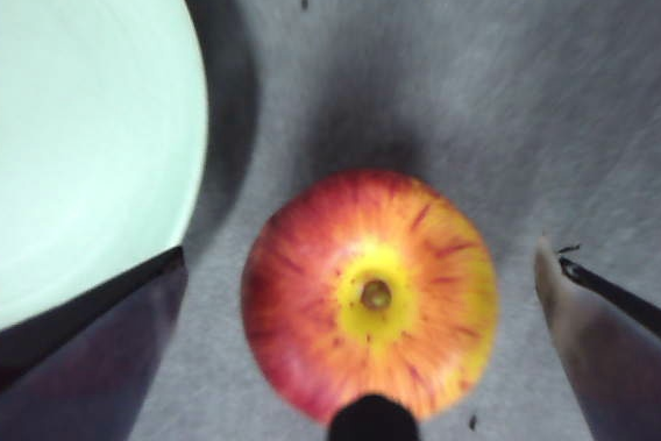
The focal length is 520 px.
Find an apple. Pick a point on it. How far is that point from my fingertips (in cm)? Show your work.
Where the fingertips would meet: at (364, 261), depth ≈ 13.4 cm
Apple: at (370, 296), depth ≈ 13.0 cm
Forward = object depth − fingertip depth = 13.0 − 13.4 = -0.4 cm
Right of the fingertips ≈ 0.1 cm
Down from the fingertips ≈ 0.8 cm
Distance = √(forward² + right² + down²) = √((-0.4)² + 0.1² + 0.8²) = 0.9 cm
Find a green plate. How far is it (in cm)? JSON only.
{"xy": [96, 85], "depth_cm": 19.2}
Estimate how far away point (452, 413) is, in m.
0.191
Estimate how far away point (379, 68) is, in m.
0.196
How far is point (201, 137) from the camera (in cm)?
17.3
